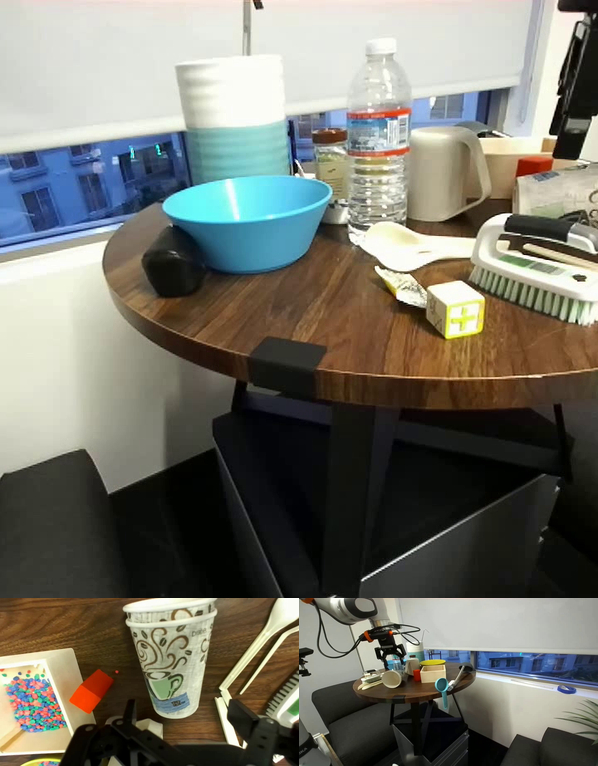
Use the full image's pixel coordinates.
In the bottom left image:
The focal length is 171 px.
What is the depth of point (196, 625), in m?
0.138
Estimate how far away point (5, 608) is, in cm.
22.4
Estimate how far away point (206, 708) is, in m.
0.259
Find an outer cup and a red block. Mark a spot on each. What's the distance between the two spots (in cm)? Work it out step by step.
Outer cup: pixel (173, 660), depth ≈ 15.7 cm
Red block: pixel (92, 691), depth ≈ 19.8 cm
Difference in the image plane ≈ 9.3 cm
Depth difference = 19.8 - 15.7 = 4.1 cm
Straight-line distance = sqrt(difference in the image plane^2 + depth difference^2) = sqrt(9.3^2 + 4.1^2) = 10.2 cm
